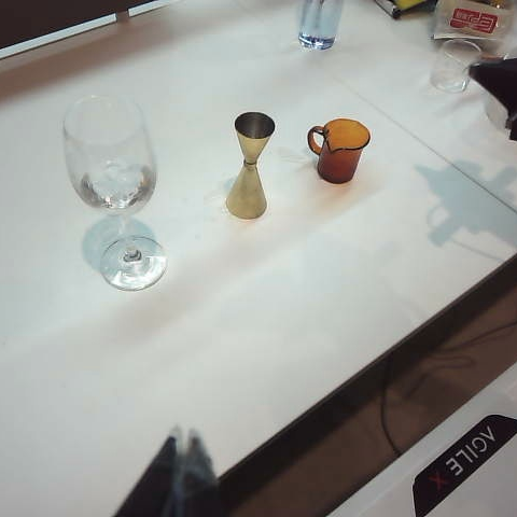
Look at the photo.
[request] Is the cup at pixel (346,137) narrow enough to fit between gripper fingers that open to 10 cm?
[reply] Yes.
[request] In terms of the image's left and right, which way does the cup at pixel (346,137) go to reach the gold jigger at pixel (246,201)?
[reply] Left.
